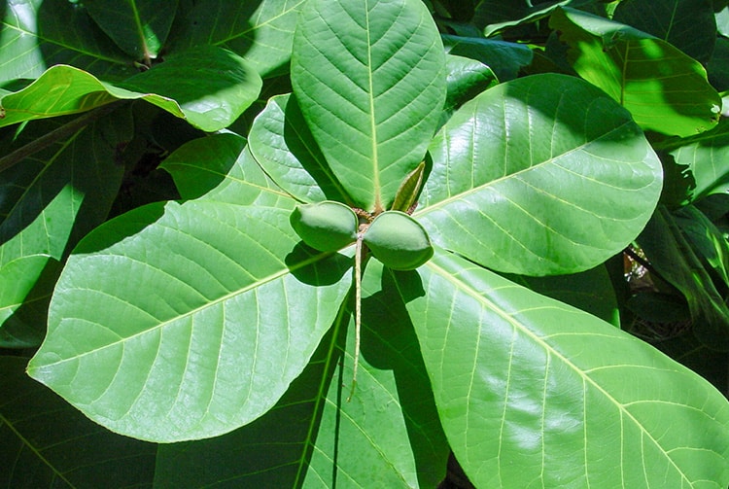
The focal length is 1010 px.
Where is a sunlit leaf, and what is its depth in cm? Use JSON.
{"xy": [539, 178], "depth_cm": 79.9}
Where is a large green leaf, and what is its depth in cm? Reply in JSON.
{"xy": [186, 318], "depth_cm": 70.2}
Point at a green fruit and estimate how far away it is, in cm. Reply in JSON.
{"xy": [399, 241], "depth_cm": 70.0}
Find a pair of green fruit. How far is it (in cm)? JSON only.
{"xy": [377, 235], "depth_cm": 71.2}
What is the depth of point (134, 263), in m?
0.710
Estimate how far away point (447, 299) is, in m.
0.736
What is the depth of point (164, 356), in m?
0.688
